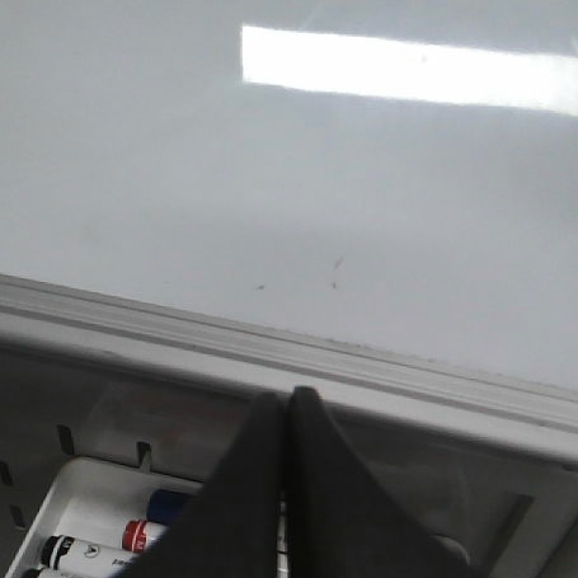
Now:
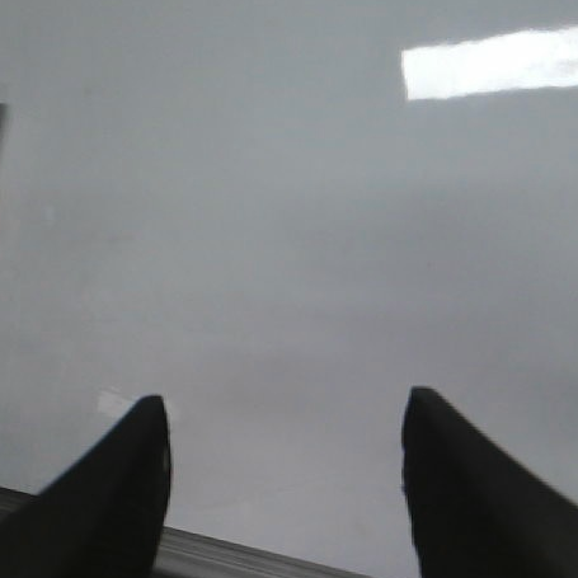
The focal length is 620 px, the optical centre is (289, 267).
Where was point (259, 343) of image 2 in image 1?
out of view
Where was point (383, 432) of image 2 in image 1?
[140, 133]
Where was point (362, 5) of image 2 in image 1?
out of view
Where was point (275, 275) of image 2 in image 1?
out of view
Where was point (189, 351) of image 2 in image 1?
out of view
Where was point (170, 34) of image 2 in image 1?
out of view
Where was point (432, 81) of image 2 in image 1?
out of view
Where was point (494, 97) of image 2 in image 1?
out of view
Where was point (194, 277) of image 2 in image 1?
out of view
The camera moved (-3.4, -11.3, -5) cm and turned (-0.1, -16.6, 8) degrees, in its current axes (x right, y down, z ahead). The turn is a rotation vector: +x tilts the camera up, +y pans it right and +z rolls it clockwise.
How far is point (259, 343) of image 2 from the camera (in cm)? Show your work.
In image 1: out of view, so can't triangulate
Depth ≈ 28.6 cm
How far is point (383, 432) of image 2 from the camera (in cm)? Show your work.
In image 1: (140, 133)
Lens distortion: small
Corrected for the turn = (140, 133) rotated by (0.1, 16.6, -8) degrees = (305, 145)
Shift in y = 145 - 432 = -287 px
Pixels from centre = 145 - 267 = -122 px
Depth = (focal length · move down - pixels from centre · move ahead) / shift = (620 · (-11.3) - (-122) · (-5)) / (-287) = (-7006 - 610) / (-287) = -7616 / (-287) = 26.5 cm
